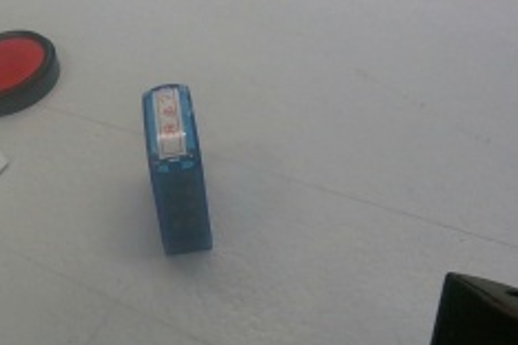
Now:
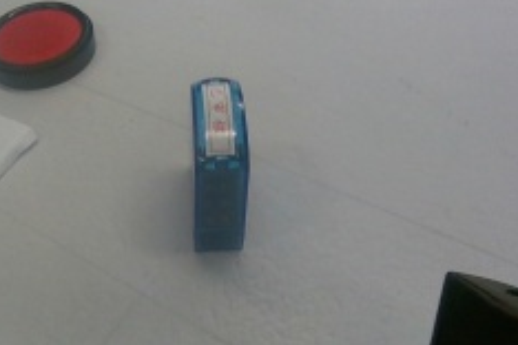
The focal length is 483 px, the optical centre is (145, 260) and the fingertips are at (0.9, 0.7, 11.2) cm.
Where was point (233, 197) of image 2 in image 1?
[195, 198]
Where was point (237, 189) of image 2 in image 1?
[196, 188]
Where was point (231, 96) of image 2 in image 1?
[180, 100]
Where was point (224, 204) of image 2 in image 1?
[190, 206]
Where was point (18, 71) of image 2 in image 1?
out of view
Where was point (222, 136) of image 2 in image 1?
[173, 139]
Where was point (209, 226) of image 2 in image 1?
[175, 229]
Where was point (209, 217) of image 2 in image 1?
[175, 220]
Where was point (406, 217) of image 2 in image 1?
[370, 202]
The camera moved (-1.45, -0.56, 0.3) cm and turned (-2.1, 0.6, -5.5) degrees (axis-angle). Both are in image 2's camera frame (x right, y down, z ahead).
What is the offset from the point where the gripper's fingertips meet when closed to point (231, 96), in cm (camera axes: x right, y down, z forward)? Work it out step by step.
Same point in image 1: (180, 100)
Lens distortion: small
Without the rotation = (180, 100) rotated by (2.1, -0.6, 5.5) degrees = (192, 84)
Parallax in x = 192 - 231 = -39 px
Pixels from centre = 192 - 145 = 47 px
Depth = (focal length * move right - pixels from centre * move ahead) / parallax = (483 * (-1.45) - 47 * 0.3) / (-39) = (-700.35 - 14.1) / (-39) = -714.45 / (-39) = 18.3 cm
Right of the camera = (x - centre x) * depth / focal length = (231 - 145) * 18.3 / 483 = 3.3 cm
Down from the camera = (y - centre y) * depth / focal length = (96 - 260) * 18.3 / 483 = -6.2 cm
Offset = (right, down, depth) - fingertips = (3.3, -6.2, 18.3) - (0.9, 0.7, 11.2) = (2.4, -6.9, 7.1) cm
If I closed now, would that point be between the fingertips? no
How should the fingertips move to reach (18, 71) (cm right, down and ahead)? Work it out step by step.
Same point in image 1: out of view, so can't triangulate
Estimated depth: about 27.4 cm
Right of the camera = (x - centre x) * depth / focal length = (18 - 145) * 27.4 / 483 = -7.2 cm
Down from the camera = (y - centre y) * depth / focal length = (71 - 260) * 27.4 / 483 = -10.7 cm
Offset = (right, down, depth) - fingertips = (-7.2, -10.7, 27.4) - (0.9, 0.7, 11.2) = (-8.1, -11.4, 16.2) cm
If I closed now, would that point be between the fingertips? no
